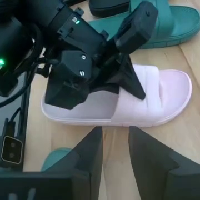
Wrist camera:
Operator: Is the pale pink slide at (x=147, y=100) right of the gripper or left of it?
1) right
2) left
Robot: 1) right
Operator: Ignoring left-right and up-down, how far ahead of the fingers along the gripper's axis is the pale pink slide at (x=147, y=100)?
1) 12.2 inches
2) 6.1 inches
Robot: 2) 6.1 inches
